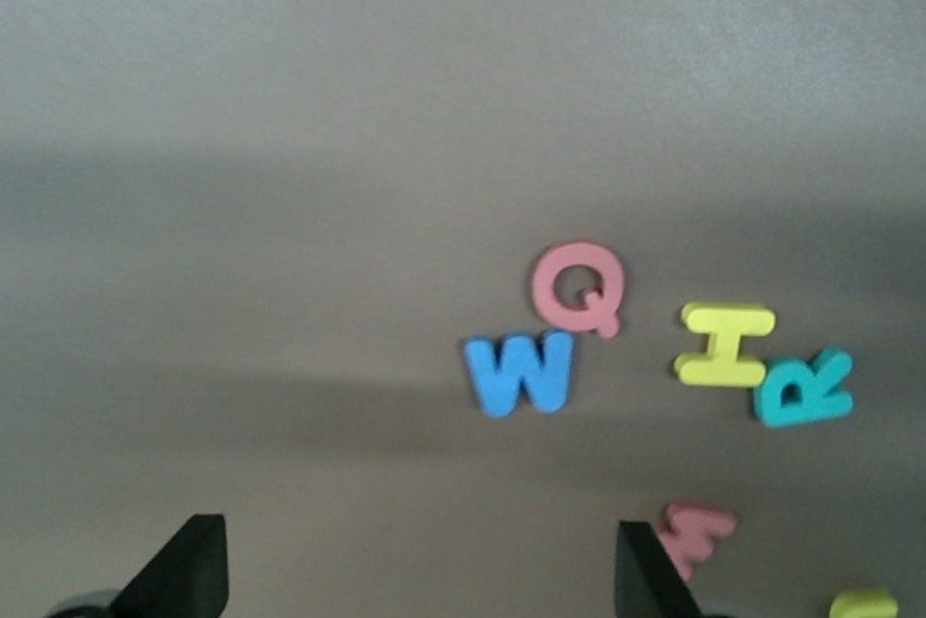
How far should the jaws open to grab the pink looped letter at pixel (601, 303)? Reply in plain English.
That'd be about 3.3 cm.
